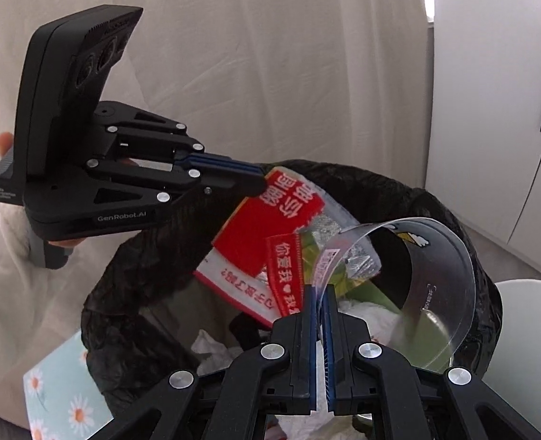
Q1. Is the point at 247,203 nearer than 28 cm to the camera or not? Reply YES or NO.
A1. YES

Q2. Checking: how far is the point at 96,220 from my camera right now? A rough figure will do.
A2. 12 cm

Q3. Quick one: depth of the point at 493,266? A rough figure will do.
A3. 101 cm

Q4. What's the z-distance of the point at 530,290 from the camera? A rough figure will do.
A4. 21 cm

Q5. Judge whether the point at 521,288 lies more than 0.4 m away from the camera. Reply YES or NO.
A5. NO

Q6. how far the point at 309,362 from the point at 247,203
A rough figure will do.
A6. 15 cm

